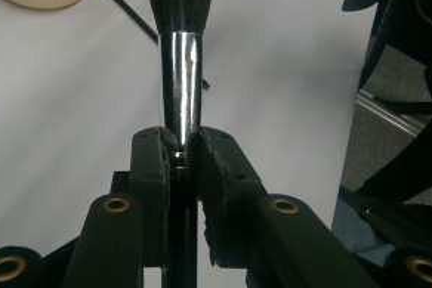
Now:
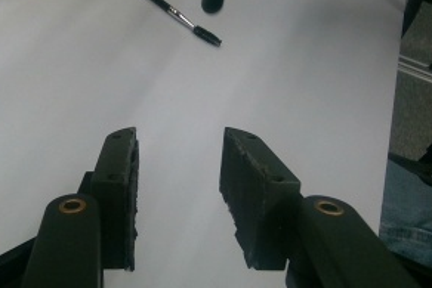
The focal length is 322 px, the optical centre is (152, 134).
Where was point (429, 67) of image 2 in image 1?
[374, 98]
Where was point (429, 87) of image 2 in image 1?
[372, 117]
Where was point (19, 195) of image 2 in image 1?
[20, 220]
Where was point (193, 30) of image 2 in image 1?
hidden
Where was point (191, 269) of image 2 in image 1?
out of view
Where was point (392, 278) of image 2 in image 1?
on the gripper
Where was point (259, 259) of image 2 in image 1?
on the gripper
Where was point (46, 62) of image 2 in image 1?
[48, 88]
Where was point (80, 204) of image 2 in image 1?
on the gripper
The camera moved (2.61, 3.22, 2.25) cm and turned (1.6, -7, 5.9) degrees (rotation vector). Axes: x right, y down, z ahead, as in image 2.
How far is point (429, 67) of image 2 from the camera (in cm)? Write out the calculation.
Same point in image 1: (374, 98)
Lens distortion: small
Without the rotation = (374, 98) rotated by (-1.6, 7, -5.9) degrees = (431, 77)
Parallax in y = 77 − 67 = 10 px
Pixels from centre = 77 − 134 = -57 px
Depth = (focal length × move down − pixels from centre × move ahead) ÷ parallax = (322 × 3.22 − (-57) × 2.25) ÷ 10 = (1036.84 − (-128.25)) ÷ 10 = 1165.09 ÷ 10 = 116.5 cm
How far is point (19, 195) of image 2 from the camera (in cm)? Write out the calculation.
Same point in image 1: (20, 220)
Lens distortion: small
Without the rotation = (20, 220) rotated by (-1.6, 7, -5.9) degrees = (73, 237)
Parallax in x = 73 − 19 = 54 px
Pixels from centre = 73 − 152 = -79 px
Depth = (focal length × move right − pixels from centre × move ahead) ÷ parallax = (322 × 2.61 − (-79) × 2.25) ÷ 54 = (840.42 − (-177.75)) ÷ 54 = 1018.17 ÷ 54 = 18.9 cm
